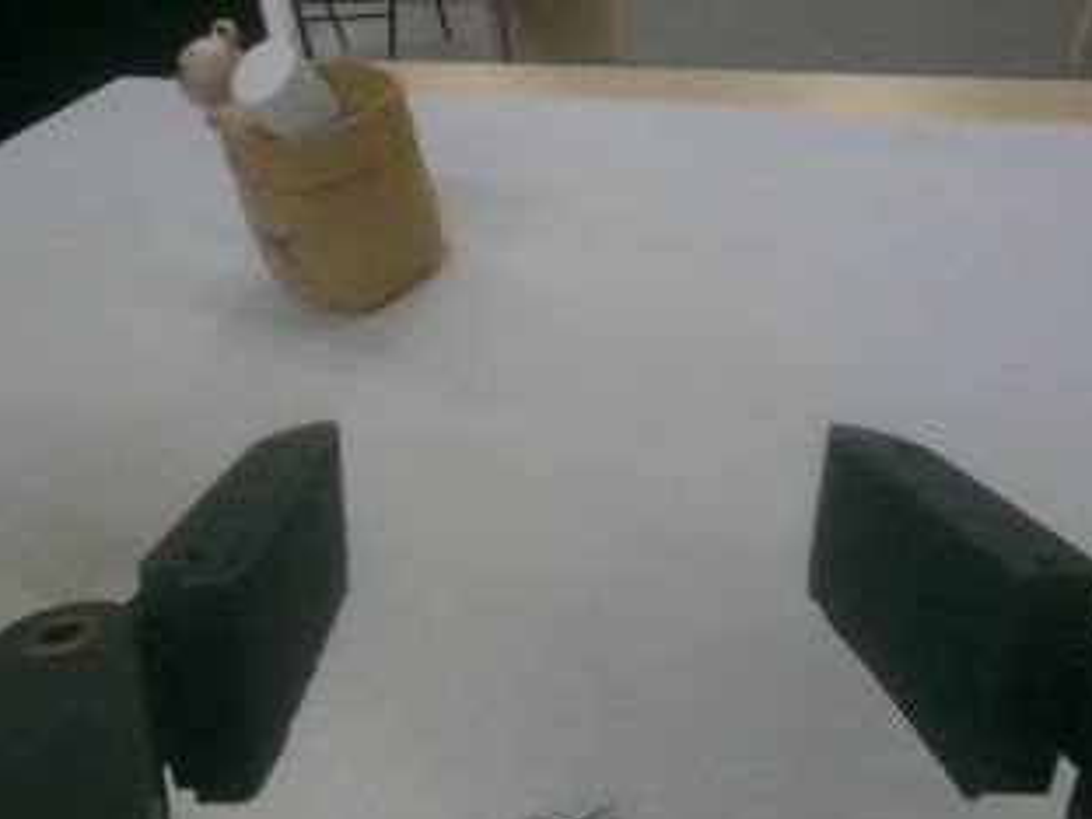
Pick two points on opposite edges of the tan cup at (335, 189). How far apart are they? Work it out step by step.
Actual size: about 7.2 cm
Edges: (251, 221), (422, 157)
Size in pixels = sqrt((422 - 251)^2 + (221 - 157)^2) = 183 px
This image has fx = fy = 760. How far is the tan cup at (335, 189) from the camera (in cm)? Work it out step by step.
Depth = focal length * actual size / size in pixels = 760 * 7.2 / 183 = 29.9 cm
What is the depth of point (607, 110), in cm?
42.1
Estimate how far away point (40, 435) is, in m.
0.291
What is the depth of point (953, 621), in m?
0.074
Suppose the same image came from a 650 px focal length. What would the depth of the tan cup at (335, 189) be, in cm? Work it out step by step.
Depth = focal length * actual size / size in pixels = 650 * 7.2 / 183 = 25.6 cm
